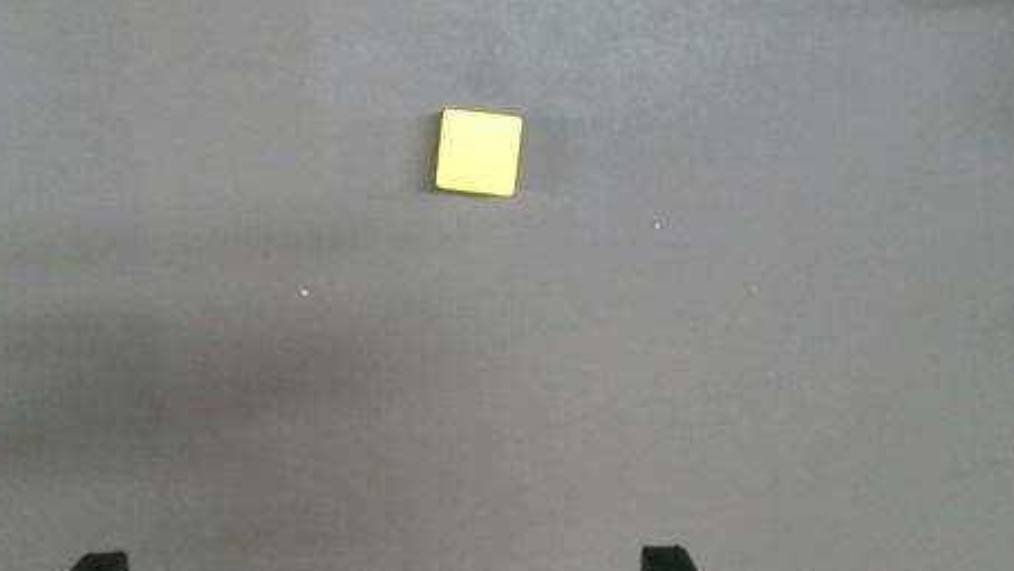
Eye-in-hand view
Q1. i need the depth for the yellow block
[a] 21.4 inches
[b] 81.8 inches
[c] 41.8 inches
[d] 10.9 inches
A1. [a] 21.4 inches

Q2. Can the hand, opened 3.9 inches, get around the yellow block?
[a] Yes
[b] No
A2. [a] Yes

